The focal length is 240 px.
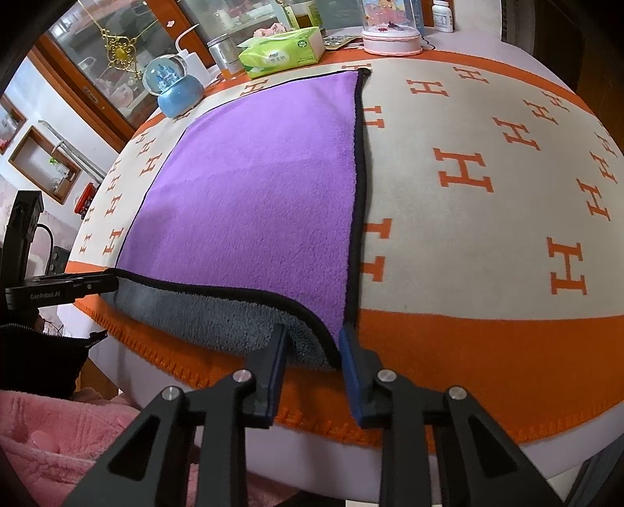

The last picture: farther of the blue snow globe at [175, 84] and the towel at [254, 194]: The blue snow globe.
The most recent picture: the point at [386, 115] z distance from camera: 19.8 centimeters.
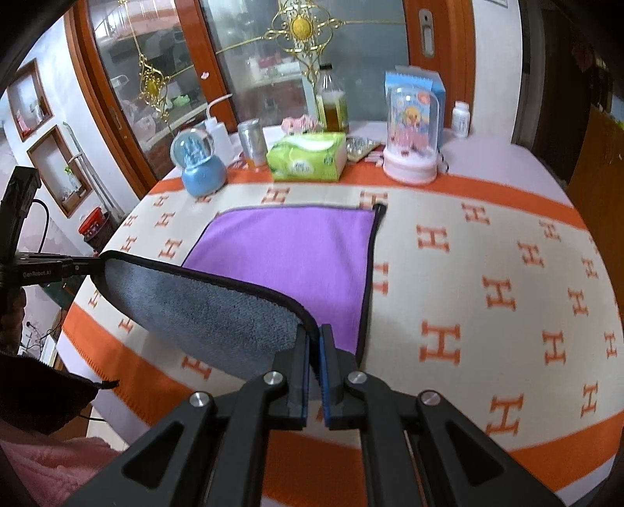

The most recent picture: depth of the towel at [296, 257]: 31.2 centimeters.
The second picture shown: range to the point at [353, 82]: 56.2 centimeters.
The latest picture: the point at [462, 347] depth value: 20.9 centimeters.
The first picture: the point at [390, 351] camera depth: 12.5 centimeters.
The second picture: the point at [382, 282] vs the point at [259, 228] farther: The point at [259, 228].
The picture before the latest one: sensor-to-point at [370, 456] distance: 10.4 centimeters.
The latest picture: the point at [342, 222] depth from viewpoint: 33.6 centimeters.
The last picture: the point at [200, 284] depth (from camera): 14.9 centimeters.
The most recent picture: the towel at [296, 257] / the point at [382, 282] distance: 11.4 centimeters.
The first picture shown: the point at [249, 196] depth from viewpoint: 19.4 centimeters.
